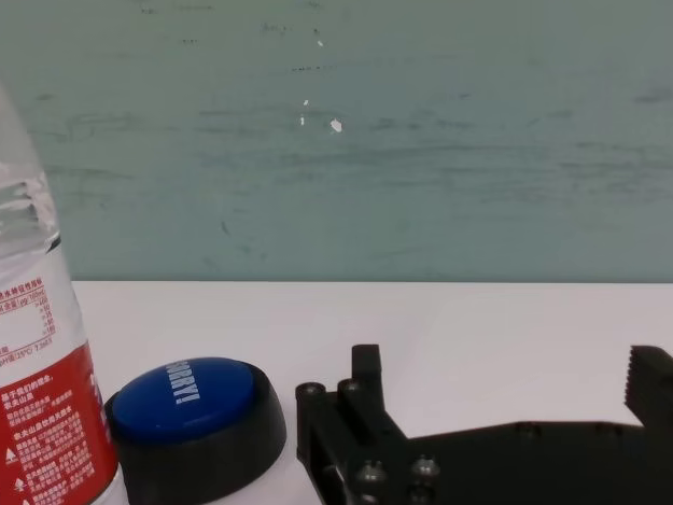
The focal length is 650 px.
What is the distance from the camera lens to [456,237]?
0.487m

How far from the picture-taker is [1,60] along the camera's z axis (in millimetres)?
548

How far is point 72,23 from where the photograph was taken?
51.9 centimetres

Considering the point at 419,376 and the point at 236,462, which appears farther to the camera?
the point at 419,376

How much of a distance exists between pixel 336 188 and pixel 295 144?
46 millimetres

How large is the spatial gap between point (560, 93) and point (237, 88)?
233mm

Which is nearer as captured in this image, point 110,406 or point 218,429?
point 218,429

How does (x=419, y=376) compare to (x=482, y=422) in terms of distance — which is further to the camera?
(x=419, y=376)

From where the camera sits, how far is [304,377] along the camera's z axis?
37.7cm

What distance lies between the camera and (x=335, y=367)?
38.5 centimetres

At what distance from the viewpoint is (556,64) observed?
42.9 centimetres

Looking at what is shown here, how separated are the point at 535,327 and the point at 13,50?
1.516 feet

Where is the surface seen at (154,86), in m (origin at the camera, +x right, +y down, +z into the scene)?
(-0.142, -0.129, 0.517)

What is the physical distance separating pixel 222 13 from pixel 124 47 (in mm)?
88

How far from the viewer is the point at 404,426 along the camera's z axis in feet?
1.048

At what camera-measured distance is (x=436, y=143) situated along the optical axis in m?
0.468

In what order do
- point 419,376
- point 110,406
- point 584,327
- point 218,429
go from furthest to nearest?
1. point 584,327
2. point 419,376
3. point 110,406
4. point 218,429

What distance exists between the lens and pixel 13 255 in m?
0.202

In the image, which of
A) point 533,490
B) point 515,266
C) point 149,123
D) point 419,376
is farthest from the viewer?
point 149,123

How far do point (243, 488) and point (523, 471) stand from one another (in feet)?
0.668

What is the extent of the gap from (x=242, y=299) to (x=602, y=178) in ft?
0.903

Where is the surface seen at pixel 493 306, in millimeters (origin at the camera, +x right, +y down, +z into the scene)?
(108, 37, 445)

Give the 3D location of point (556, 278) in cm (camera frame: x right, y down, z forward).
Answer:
(16.1, 1.9, 47.6)
